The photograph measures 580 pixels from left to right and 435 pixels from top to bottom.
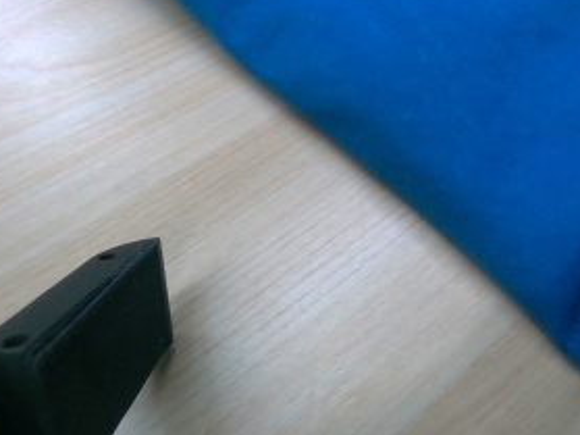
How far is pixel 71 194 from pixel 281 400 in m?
0.074

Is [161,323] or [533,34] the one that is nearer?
[161,323]

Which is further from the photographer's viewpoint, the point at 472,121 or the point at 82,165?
the point at 82,165

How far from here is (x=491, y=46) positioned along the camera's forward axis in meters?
0.117

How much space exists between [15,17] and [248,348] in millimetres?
133

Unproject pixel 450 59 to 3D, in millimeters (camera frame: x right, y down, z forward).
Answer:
(42, -41, 114)

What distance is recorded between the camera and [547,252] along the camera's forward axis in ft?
0.286

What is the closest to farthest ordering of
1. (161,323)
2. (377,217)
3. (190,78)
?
(161,323) → (377,217) → (190,78)

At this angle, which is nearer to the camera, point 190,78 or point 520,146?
point 520,146

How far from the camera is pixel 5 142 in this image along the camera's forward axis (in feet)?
0.428

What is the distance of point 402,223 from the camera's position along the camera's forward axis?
0.108 m

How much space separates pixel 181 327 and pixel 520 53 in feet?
0.364

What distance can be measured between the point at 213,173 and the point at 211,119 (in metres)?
0.018

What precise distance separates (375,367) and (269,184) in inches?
2.04

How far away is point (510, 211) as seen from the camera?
0.092 meters

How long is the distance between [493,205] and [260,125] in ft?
0.214

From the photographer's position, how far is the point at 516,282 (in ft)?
0.304

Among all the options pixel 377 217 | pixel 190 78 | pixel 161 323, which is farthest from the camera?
pixel 190 78

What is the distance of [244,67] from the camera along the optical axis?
134mm

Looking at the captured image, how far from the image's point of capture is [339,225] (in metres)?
0.110

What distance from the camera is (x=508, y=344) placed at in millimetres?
93

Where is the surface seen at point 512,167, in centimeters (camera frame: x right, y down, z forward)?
(5.0, -1.1, 9.7)

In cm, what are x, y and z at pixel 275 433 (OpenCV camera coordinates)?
(-0.3, 4.3, 9.0)
